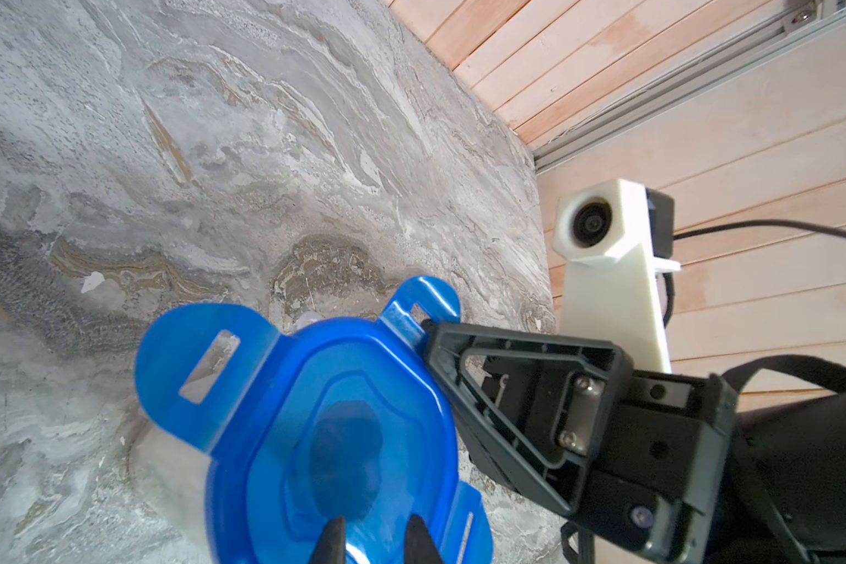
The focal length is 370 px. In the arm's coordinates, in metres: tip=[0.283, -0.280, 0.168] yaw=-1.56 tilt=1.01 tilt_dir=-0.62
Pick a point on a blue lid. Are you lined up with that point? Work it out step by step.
Blue lid: pixel (300, 462)
Going straight down, the gripper lands at: (357, 528)
Error right in the picture ≈ -0.017 m
Error up in the picture ≈ 0.016 m
Picture right, in the arm's axes = (cos(yaw), sin(yaw)) = (cos(-1.56), sin(-1.56)) = (0.011, -1.000)
Picture up, in the arm's axes = (-sin(yaw), cos(yaw)) = (1.000, 0.011)
Move = error right × picture right + error up × picture up = -0.017 × (0.011, -1.000) + 0.016 × (1.000, 0.011) = (0.016, 0.017) m
New position = tip + move = (0.283, -0.280) + (0.016, 0.017) = (0.299, -0.263) m
Distance to move = √(0.016² + 0.017²) = 0.023 m
Lined up (within 0.02 m)? 0.023 ≥ 0.02, so no
